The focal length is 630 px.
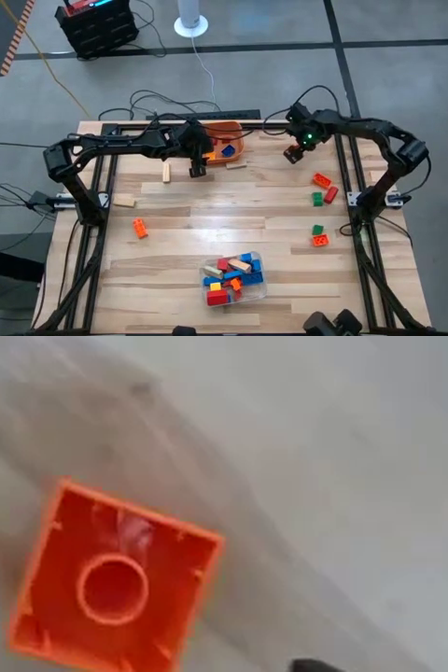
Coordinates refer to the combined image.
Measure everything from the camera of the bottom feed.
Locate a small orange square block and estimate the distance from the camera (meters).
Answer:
(112, 589), 0.127 meters

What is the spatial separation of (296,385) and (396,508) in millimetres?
35

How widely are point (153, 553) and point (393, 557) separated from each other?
5.5cm

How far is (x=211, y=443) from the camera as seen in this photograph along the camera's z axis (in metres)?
0.137

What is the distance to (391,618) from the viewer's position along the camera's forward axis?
0.152 m

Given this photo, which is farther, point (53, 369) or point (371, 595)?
point (371, 595)

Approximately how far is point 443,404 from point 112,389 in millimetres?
72

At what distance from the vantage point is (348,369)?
0.145 metres

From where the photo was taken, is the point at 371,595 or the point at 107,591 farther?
the point at 371,595

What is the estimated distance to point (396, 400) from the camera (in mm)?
149

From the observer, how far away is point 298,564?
144 mm

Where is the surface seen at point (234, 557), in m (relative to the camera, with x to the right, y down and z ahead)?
(0.002, 0.012, 0.140)

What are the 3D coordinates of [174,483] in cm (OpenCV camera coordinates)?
(-1.1, -0.4, 13.5)

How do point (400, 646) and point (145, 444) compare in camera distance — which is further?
point (400, 646)

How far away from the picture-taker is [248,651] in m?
0.142

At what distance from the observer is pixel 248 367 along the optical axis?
0.453ft

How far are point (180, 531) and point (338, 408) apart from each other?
1.74 inches

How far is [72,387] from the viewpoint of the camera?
127mm
